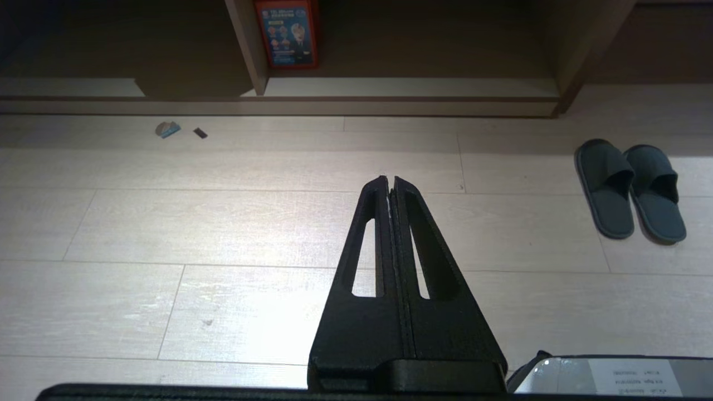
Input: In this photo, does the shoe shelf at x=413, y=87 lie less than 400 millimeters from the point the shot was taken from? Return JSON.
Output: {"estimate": false}
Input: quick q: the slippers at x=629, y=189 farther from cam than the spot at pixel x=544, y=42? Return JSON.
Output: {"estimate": false}
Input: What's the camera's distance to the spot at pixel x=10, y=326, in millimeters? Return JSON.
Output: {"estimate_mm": 730}
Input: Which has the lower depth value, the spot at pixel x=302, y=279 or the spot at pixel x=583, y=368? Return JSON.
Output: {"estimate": "spot at pixel x=583, y=368"}
